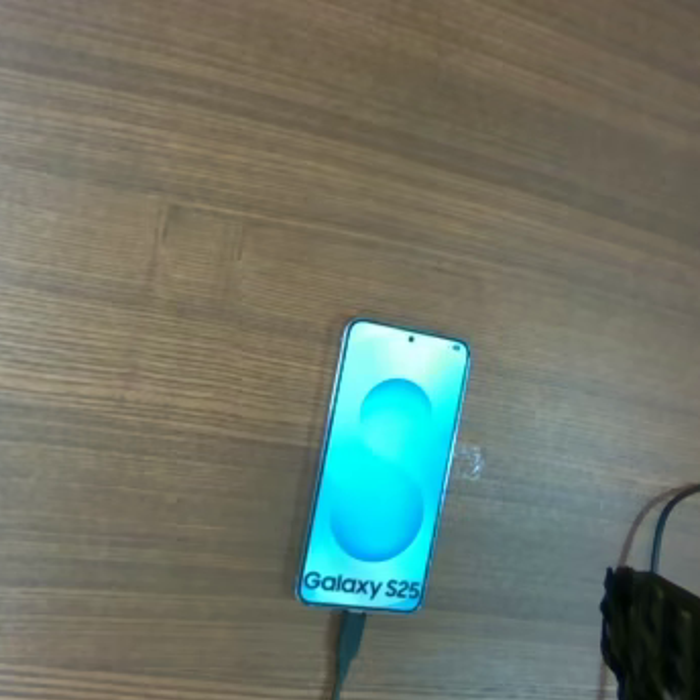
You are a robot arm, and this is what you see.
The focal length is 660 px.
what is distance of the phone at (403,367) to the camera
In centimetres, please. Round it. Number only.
34

